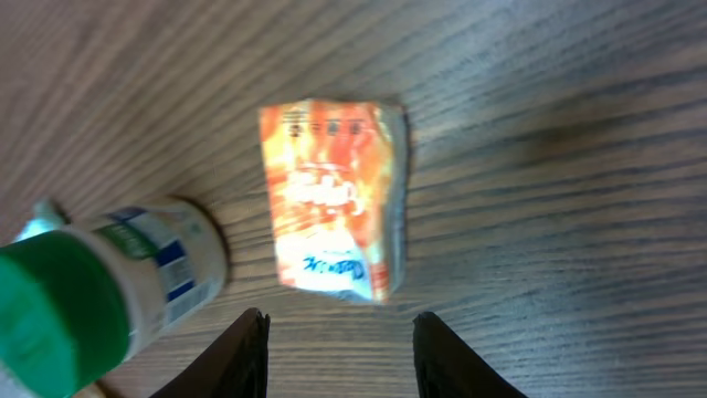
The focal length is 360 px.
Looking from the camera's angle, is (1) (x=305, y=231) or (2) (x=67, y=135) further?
(2) (x=67, y=135)

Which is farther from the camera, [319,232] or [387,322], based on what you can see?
[387,322]

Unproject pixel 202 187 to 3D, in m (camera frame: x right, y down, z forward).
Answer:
(-0.080, -0.005, 0.195)

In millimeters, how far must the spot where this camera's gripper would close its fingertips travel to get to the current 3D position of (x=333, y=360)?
109

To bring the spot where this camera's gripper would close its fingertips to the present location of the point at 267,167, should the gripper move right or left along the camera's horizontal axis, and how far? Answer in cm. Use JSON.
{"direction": "left", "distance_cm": 3.3}

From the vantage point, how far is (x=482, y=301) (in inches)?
5.82

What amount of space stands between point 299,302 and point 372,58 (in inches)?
4.92

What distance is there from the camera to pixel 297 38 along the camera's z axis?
0.150m

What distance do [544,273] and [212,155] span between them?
162 millimetres

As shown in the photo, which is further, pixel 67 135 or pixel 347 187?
pixel 67 135

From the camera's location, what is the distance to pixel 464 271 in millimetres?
148

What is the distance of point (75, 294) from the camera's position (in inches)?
5.13

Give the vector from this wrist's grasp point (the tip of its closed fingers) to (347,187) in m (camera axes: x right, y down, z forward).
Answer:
(-0.001, -0.038, 0.035)

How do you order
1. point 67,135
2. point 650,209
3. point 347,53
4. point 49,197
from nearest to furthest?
point 650,209 < point 347,53 < point 67,135 < point 49,197

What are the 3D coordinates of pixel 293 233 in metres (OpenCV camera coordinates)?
(-0.023, 0.015, 0.145)

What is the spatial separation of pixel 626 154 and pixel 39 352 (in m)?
0.224

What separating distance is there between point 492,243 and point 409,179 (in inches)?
1.62

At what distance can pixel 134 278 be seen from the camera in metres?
0.148

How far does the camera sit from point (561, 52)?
0.115 meters

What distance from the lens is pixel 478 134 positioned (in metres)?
0.132

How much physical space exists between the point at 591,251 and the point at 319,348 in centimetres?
13.6

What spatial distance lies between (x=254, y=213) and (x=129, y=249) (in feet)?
0.188

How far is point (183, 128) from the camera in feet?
0.620

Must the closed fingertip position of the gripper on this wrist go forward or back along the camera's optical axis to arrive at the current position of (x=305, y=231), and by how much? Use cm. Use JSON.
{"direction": "forward", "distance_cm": 4.8}

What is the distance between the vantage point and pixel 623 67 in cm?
11.0

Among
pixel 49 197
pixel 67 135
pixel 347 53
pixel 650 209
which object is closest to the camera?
pixel 650 209

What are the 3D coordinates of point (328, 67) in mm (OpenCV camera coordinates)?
(-9, -53, 148)
